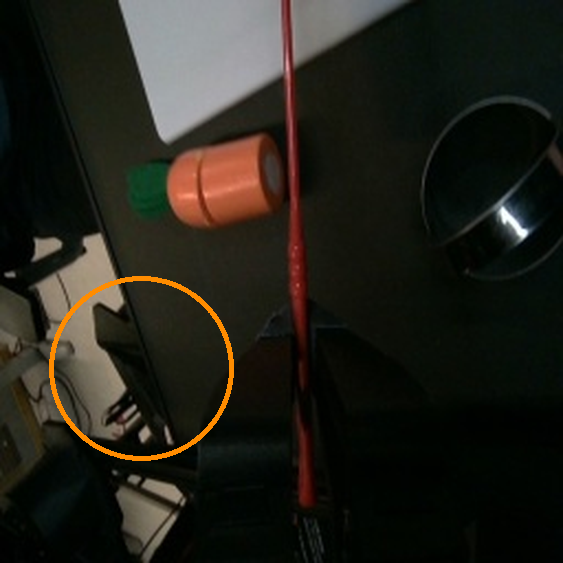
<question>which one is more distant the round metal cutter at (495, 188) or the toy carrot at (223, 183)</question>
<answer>the toy carrot</answer>
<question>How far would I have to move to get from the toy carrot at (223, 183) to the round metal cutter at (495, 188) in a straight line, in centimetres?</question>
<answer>13.7cm</answer>
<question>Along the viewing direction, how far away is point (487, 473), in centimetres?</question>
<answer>20.2cm</answer>
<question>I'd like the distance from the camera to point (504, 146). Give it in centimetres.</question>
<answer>14.9cm</answer>
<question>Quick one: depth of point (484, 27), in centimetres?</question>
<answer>14.5cm</answer>
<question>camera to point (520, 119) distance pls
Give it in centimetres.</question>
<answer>13.2cm</answer>
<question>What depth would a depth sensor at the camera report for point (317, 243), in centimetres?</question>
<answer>21.4cm</answer>
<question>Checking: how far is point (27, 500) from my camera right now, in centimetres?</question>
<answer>38.3cm</answer>
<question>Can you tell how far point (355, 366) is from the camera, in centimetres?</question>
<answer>9.1cm</answer>
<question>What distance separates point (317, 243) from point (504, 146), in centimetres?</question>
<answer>10.3cm</answer>
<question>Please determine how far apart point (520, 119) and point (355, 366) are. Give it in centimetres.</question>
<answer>10.5cm</answer>
